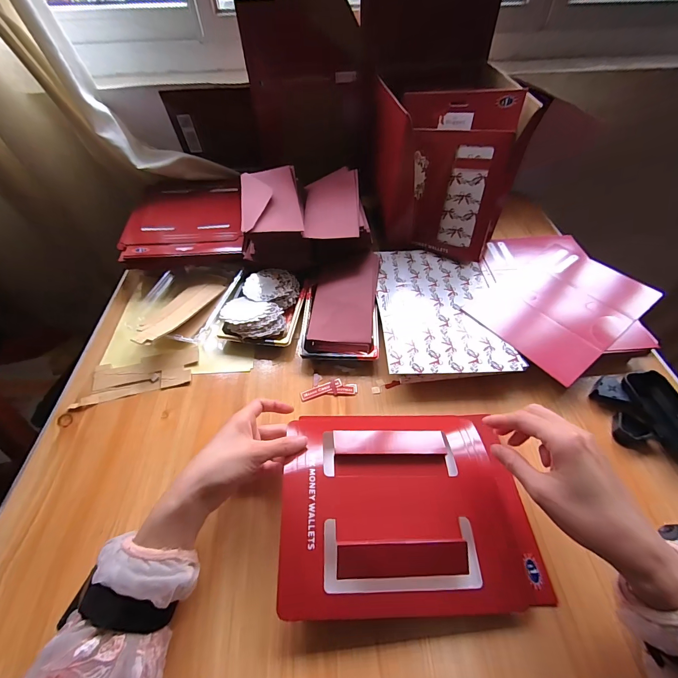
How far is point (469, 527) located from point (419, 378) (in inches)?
6.99

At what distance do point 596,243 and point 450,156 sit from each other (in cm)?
114.8

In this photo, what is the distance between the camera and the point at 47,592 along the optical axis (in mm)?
336

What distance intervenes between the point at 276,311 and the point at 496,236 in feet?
1.559

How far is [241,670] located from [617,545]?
0.319 m

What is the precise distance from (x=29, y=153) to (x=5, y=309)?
1.755 feet

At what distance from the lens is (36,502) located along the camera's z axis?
1.265 feet

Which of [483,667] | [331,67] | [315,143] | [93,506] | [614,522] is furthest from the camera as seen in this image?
[315,143]

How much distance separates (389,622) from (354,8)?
836 millimetres

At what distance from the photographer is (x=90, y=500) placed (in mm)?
387

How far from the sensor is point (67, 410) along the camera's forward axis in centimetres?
46.0

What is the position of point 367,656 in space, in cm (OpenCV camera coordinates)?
(2.5, 27.6, 29.9)

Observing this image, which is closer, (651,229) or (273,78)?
(273,78)

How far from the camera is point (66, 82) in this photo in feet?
1.773

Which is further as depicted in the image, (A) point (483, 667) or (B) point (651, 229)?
(B) point (651, 229)

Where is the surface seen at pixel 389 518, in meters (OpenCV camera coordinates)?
(0.051, 0.181, 0.346)

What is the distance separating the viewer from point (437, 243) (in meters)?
0.597

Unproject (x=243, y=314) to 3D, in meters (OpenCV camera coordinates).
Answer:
(-0.144, -0.037, 0.517)

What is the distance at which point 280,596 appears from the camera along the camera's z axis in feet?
0.984

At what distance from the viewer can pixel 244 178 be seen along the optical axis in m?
0.619

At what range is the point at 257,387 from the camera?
0.477 meters

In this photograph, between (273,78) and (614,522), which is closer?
(614,522)

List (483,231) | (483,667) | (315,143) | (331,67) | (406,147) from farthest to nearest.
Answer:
(315,143)
(331,67)
(483,231)
(406,147)
(483,667)
